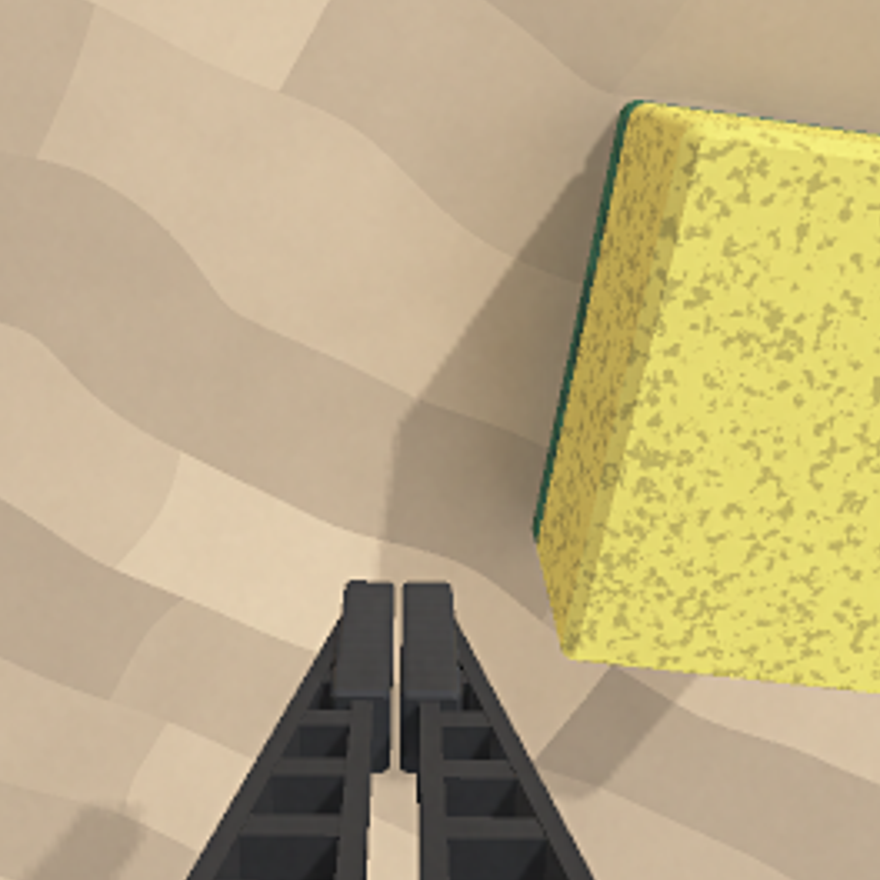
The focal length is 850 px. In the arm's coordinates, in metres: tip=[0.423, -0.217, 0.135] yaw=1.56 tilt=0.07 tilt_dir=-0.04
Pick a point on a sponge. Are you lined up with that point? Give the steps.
Sponge: at (785, 388)
Spot straight below the gripper: (402, 409)
Error right in the image: about 0.056 m
Error up in the image: about 0.023 m
Image right, in the arm's axes = (cos(yaw), sin(yaw)) = (cos(1.56), sin(1.56)) = (0.011, 1.000)
Image up, in the arm's axes = (-sin(yaw), cos(yaw)) = (-1.000, 0.011)
Move = error right * image right + error up * image up = 0.056 * (0.011, 1.000) + 0.023 * (-1.000, 0.011) = (-0.022, 0.056) m
New position = tip + move = (0.423, -0.217) + (-0.022, 0.056) = (0.401, -0.161) m
Length of the move = sqrt((-0.022)^2 + 0.056^2) = 0.060 m
Lined up (within 0.02 m)? 0.060 >= 0.02, so no
